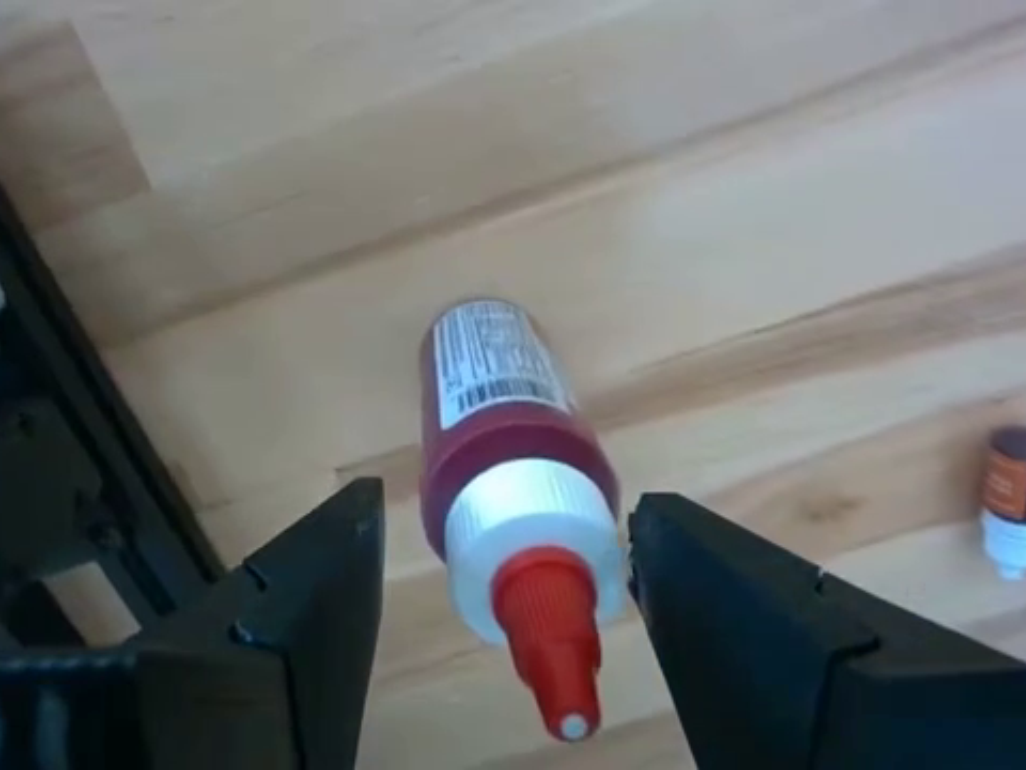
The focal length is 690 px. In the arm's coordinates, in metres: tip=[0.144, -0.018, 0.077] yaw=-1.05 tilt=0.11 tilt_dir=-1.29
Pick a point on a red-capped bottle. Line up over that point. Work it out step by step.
Red-capped bottle: pixel (507, 482)
Going straight down, the gripper lands at: (517, 512)
Offset right in the picture: about -0.003 m
Offset up in the picture: about 0.010 m
Picture right, in the arm's axes = (cos(yaw), sin(yaw)) = (cos(-1.05), sin(-1.05)) = (0.498, -0.867)
Picture up, in the arm's axes = (-sin(yaw), cos(yaw)) = (0.867, 0.498)
Move = offset right * picture right + offset up * picture up = -0.003 * (0.498, -0.867) + 0.010 * (0.867, 0.498) = (0.007, 0.008) m
New position = tip + move = (0.144, -0.018) + (0.007, 0.008) = (0.151, -0.010) m
Distance to move = sqrt(0.007^2 + 0.008^2) = 0.011 m
Lined up before the move (within 0.02 m)? 0.011 < 0.02, so yes
